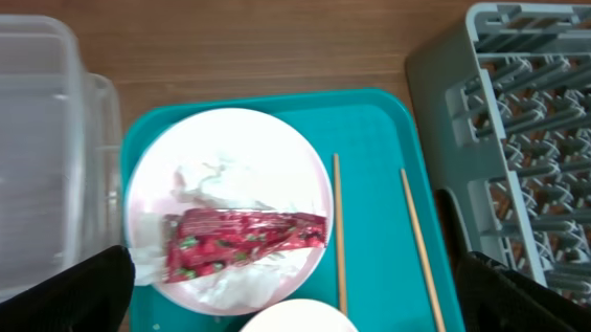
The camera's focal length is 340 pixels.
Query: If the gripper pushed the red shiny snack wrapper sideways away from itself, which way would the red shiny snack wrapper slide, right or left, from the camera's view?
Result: left
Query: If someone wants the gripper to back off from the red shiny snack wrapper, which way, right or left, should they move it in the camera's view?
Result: right
